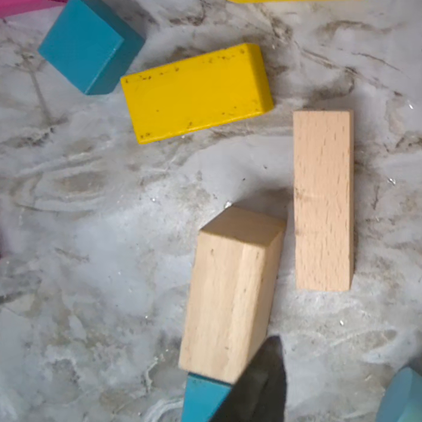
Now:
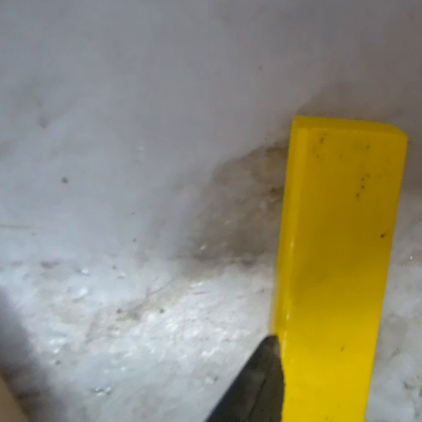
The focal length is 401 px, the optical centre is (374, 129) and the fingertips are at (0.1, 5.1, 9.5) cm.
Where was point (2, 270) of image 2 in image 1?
[377, 87]
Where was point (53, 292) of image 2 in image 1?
[392, 110]
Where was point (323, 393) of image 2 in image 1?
out of view
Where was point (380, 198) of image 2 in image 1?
out of view
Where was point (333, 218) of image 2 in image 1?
out of view
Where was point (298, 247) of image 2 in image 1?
out of view
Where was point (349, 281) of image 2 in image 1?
out of view
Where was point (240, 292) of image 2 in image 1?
out of view
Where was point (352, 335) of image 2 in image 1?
out of view
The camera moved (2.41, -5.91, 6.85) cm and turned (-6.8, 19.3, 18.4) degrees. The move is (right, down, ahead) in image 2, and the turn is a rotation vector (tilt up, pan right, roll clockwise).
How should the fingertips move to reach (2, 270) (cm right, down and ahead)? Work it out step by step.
Same point in image 1: (377, 87)
Lens distortion: small
Without the rotation = (377, 87) rotated by (6.8, -19.3, -18.4) degrees = (215, 58)
Shift in x = 215 - 2 = 213 px
Pixels from centre = 215 - 374 = -159 px
Depth = (focal length * move right - pixels from centre * move ahead) / shift = (401 * 2.41 - (-159) * 6.85) / 213 = (966.41 - (-1089.15)) / 213 = 2055.56 / 213 = 9.7 cm
Right of the camera ~ -9.0 cm
Down from the camera ~ 3.2 cm
Offset = (right, down, depth) - fingertips = (-9.0, 3.2, 9.7) - (0.1, 5.1, 9.5) = (-9.1, -1.9, 0.2) cm
Is that point where the fingertips would close? no
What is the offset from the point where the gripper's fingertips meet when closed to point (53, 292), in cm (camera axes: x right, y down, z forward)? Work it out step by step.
Same point in image 1: (392, 110)
Lens distortion: small
Without the rotation = (392, 110) rotated by (6.8, -19.3, -18.4) degrees = (240, 78)
Shift in y = 78 - 292 = -214 px
Pixels from centre = 78 - 129 = -51 px
Depth = (focal length * move down - pixels from centre * move ahead) / shift = (401 * (-5.91) - (-51) * 6.85) / (-214) = (-2369.91 - (-349.35)) / (-214) = -2020.56 / (-214) = 9.4 cm
Right of the camera ~ -7.6 cm
Down from the camera ~ 3.6 cm
Offset = (right, down, depth) - fingertips = (-7.6, 3.6, 9.4) - (0.1, 5.1, 9.5) = (-7.7, -1.5, -0.1) cm
Is that point where the fingertips would close? no
